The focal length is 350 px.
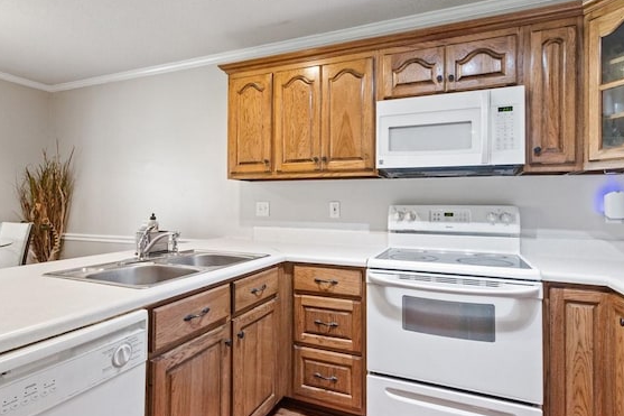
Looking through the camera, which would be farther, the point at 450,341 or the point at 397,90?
the point at 397,90

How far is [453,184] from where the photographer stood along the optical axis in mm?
2196

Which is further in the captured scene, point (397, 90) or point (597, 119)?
point (397, 90)

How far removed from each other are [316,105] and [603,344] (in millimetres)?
1826

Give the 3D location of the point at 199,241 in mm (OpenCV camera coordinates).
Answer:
(-840, 252, 2666)

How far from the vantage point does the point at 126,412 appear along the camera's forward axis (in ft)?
3.45

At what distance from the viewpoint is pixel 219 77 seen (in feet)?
9.52

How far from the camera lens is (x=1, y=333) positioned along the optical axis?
81 cm

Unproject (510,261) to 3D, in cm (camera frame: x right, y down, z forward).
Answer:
(101, 27, 178)

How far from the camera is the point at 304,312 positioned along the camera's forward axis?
6.55 feet

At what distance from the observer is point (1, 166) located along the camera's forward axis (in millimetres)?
3297

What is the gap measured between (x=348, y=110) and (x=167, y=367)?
5.30ft

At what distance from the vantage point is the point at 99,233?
343 centimetres

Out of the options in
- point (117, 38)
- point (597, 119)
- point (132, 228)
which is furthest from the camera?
point (132, 228)

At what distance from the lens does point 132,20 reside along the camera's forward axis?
92.0 inches

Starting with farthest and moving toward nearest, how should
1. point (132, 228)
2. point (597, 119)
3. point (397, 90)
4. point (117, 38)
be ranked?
1. point (132, 228)
2. point (117, 38)
3. point (397, 90)
4. point (597, 119)

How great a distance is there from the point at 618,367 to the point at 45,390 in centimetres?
187

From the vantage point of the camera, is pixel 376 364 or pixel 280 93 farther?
pixel 280 93

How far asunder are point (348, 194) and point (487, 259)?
987mm

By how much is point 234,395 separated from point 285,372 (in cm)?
47

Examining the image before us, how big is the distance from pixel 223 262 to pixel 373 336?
911 mm

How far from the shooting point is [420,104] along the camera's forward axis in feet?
6.31

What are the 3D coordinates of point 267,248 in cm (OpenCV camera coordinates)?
(-29, 26, 230)
